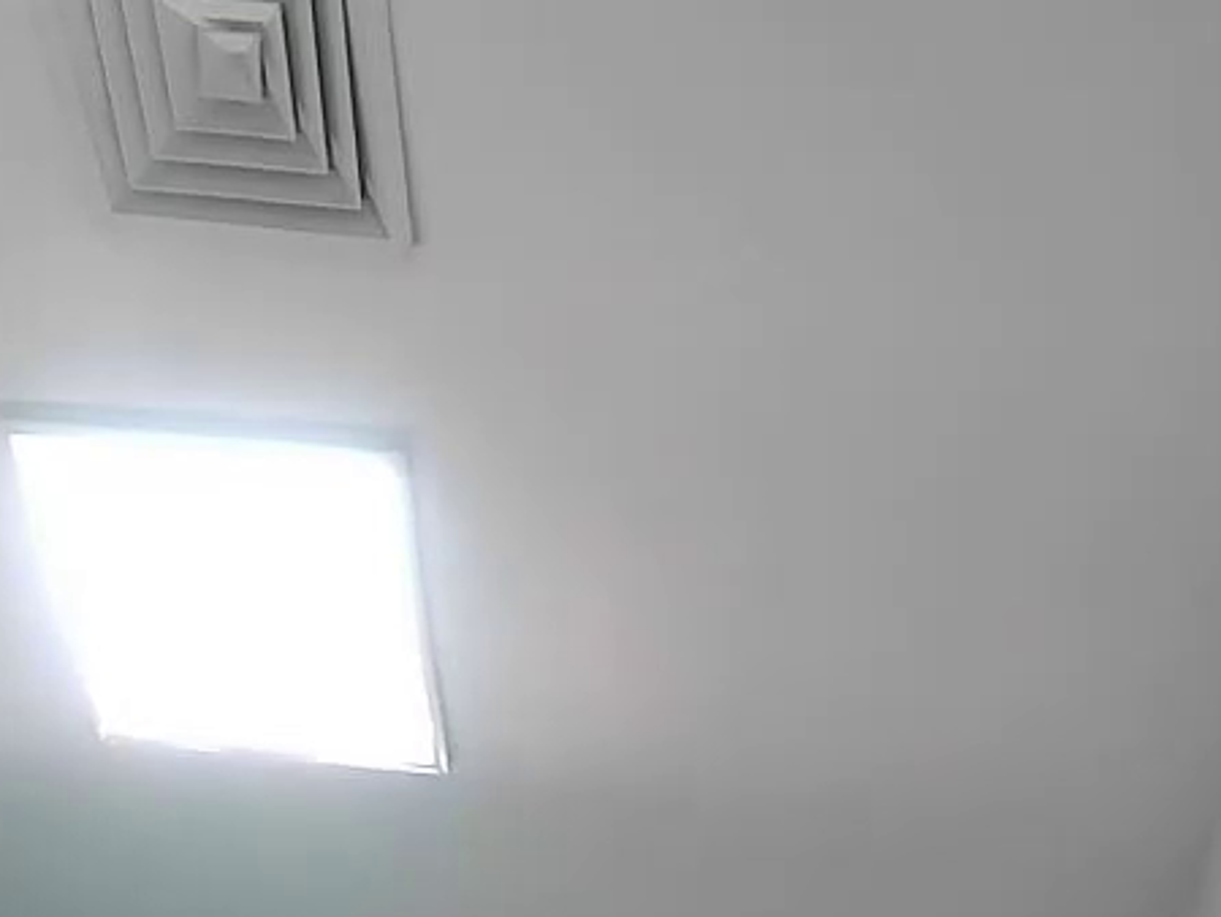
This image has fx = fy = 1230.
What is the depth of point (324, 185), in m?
0.889
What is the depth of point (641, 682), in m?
1.134
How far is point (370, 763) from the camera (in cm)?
122.0
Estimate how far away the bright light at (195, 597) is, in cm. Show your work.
True size ≈ 34.3 cm
Edges: (51, 591), (420, 607)
Apparent size = sqrt((420 - 51)^2 + (607 - 591)^2) = 369 px
Depth = focal length * true size / apparent size = 1230 * 34.3 / 369 = 114.3 cm
